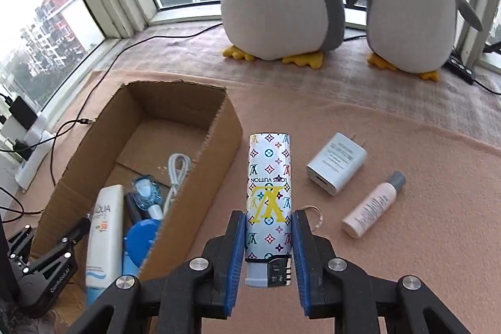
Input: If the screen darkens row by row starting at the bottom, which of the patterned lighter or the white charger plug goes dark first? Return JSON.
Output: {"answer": "the patterned lighter"}
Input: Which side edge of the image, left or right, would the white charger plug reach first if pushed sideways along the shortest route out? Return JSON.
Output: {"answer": "right"}
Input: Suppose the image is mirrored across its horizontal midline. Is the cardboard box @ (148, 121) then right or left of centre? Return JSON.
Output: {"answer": "left"}
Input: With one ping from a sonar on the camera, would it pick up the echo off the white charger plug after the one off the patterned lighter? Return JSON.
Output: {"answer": "yes"}
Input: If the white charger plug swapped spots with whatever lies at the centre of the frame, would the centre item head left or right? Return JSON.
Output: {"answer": "right"}
